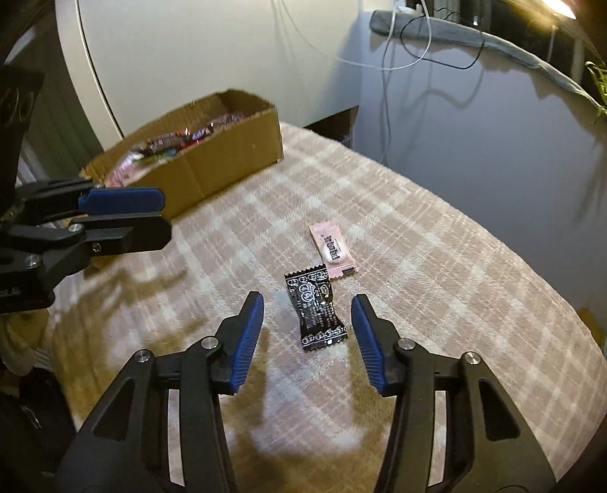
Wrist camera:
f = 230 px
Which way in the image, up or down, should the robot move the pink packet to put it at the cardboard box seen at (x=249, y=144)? up
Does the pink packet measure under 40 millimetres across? yes
